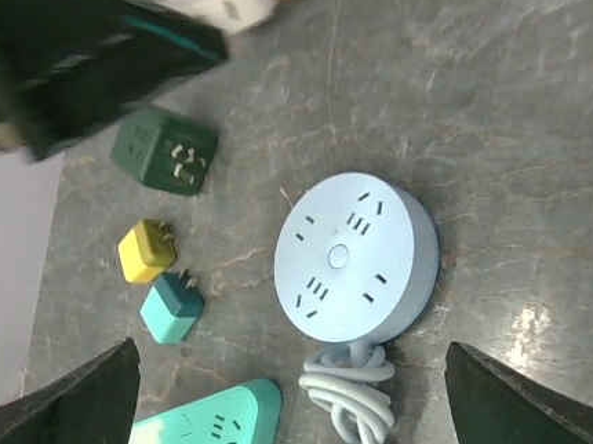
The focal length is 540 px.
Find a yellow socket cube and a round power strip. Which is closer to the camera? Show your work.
Yellow socket cube: at (146, 253), depth ~ 44.7 cm
Round power strip: at (359, 251), depth ~ 30.5 cm
Depths: 30.5 < 44.7
Closer: round power strip
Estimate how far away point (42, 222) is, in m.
0.645
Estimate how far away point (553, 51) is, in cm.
27.4
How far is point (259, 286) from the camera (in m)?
0.397
